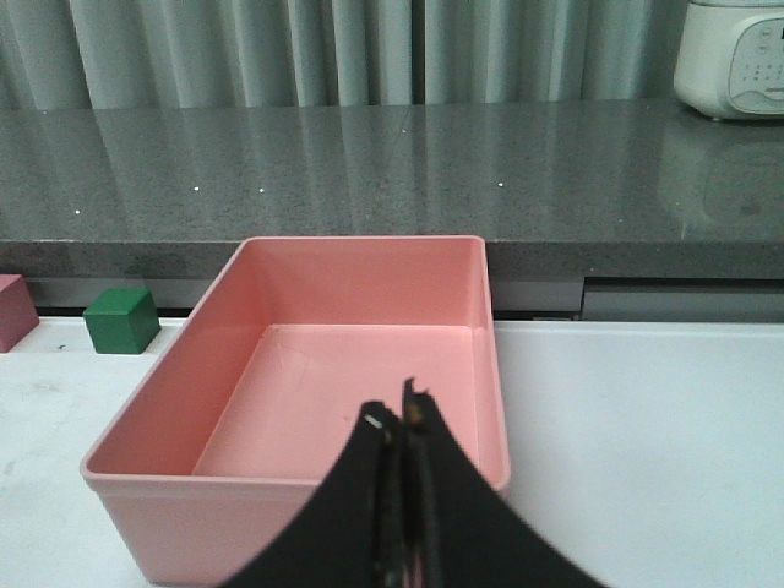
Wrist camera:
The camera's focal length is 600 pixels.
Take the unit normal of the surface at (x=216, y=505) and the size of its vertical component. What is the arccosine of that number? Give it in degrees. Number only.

86

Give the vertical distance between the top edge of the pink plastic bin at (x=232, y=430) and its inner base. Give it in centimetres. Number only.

9.9

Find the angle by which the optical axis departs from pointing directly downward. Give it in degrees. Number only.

59

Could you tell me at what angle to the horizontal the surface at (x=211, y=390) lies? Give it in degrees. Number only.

87

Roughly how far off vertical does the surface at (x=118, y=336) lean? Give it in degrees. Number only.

0

